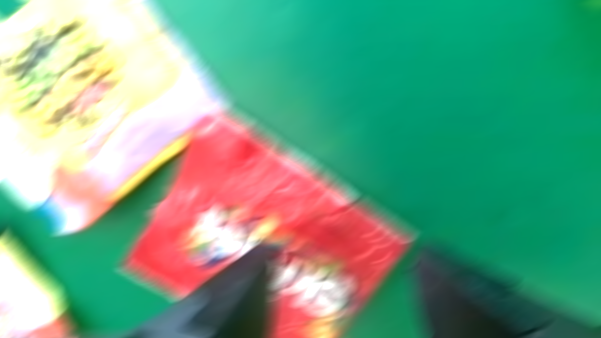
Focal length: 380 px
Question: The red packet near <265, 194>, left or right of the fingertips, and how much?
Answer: 2.7 centimetres to the left.

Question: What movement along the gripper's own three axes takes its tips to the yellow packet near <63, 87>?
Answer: 10.3 centimetres to the left, 4.4 centimetres up, 4.7 centimetres forward.

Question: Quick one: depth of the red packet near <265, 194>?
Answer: 13.2 centimetres.

